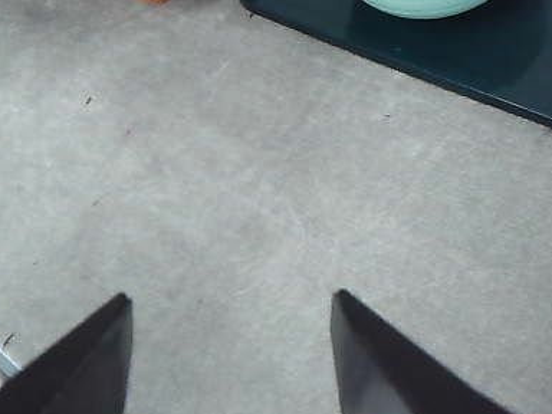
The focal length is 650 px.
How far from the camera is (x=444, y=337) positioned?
0.311 metres

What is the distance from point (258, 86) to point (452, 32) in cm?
11.4

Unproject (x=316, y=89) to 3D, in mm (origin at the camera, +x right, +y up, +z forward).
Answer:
(24, 68, 377)

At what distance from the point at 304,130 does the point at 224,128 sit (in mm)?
49

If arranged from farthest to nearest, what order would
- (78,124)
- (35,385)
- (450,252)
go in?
(78,124) > (450,252) > (35,385)

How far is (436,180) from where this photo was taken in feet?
1.110

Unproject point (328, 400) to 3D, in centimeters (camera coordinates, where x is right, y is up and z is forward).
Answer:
(2.4, -9.0, 31.4)

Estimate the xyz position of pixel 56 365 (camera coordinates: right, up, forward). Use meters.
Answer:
(-0.031, -0.023, 0.093)

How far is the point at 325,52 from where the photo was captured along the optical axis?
0.385 meters

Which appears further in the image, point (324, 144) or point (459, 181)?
point (324, 144)

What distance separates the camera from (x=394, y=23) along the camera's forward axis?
376 millimetres

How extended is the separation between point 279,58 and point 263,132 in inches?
2.05

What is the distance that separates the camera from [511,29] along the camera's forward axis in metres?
0.355

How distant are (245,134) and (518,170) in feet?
0.483

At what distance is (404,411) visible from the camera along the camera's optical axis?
0.086 metres

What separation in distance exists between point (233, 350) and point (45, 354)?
0.795ft

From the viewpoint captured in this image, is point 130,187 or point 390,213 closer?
point 390,213

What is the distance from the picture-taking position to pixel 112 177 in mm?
392

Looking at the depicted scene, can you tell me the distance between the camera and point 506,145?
1.101ft

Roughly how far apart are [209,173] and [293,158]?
0.166 ft

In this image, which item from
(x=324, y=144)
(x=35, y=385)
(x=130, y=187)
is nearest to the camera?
(x=35, y=385)

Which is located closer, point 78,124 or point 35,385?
point 35,385

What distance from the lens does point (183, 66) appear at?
409 millimetres
